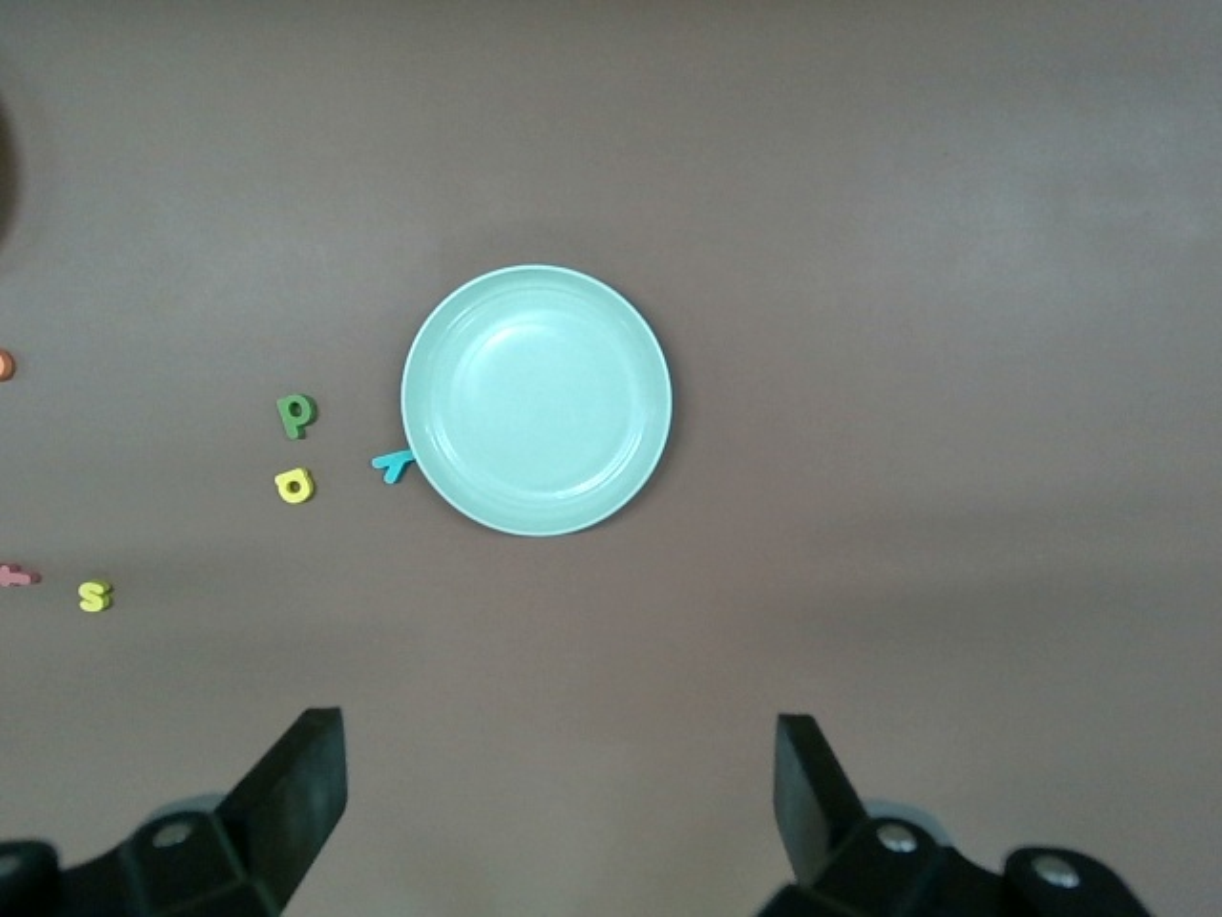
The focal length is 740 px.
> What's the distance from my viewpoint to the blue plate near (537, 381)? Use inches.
22.0 in
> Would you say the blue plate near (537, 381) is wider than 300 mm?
No
